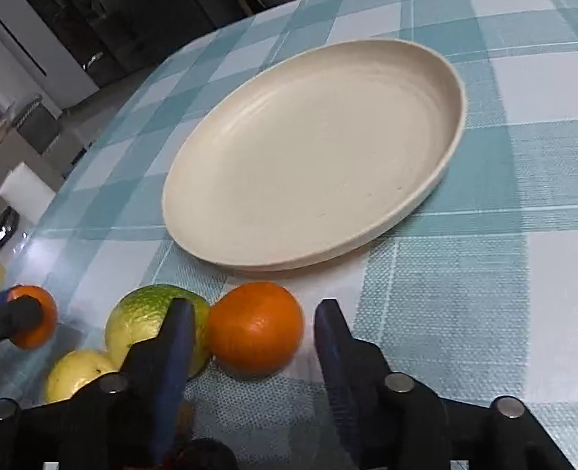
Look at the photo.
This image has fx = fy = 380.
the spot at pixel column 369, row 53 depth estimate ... 259 mm
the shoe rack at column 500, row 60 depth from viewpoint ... Not in view
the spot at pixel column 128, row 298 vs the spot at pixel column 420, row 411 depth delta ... 95 mm
